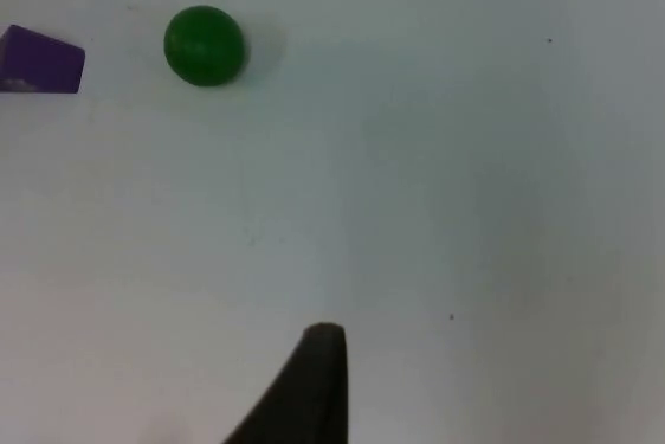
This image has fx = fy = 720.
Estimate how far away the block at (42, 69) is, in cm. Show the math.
True size: about 3.3 cm
Edges: (42, 34), (42, 92)
Size in the image = 92 - 34 = 58 px
Distance = focal length * true size / size in the image = 720 * 3.3 / 58 = 41.0 cm
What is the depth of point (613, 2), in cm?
42.2
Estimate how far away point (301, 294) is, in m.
0.38
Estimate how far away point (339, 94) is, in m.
0.41
